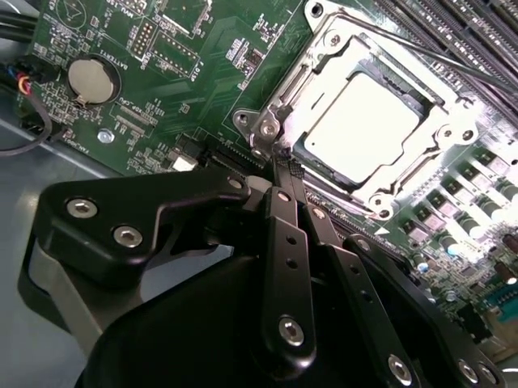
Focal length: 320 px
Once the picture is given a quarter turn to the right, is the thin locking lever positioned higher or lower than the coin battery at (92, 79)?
lower

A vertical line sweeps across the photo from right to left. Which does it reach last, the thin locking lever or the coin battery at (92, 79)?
the coin battery

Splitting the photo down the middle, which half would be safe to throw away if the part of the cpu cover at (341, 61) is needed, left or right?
left

